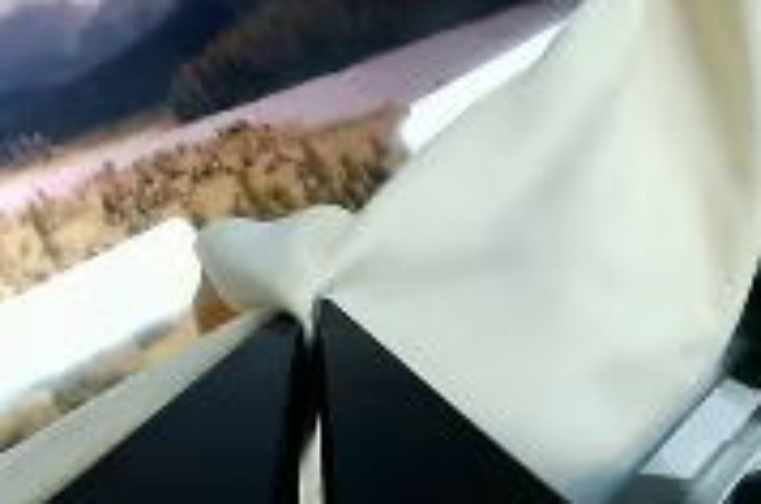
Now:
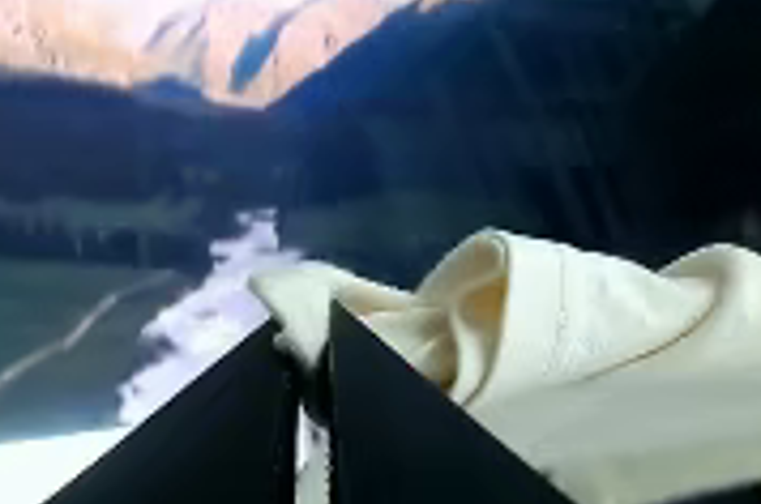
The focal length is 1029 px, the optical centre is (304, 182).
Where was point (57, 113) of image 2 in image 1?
out of view
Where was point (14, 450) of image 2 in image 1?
out of view
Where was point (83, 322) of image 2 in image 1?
out of view
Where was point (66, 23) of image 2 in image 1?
out of view
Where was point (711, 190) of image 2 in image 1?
out of view
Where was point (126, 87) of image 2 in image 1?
out of view
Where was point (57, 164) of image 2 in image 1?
out of view
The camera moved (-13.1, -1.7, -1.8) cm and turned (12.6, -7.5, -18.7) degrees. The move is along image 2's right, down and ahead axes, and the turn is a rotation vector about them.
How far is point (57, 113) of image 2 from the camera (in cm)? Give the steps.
Same point in image 1: out of view, so can't triangulate
Estimated depth ≈ 66.3 cm
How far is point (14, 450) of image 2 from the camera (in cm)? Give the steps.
Same point in image 1: out of view, so can't triangulate
Estimated depth ≈ 55.2 cm
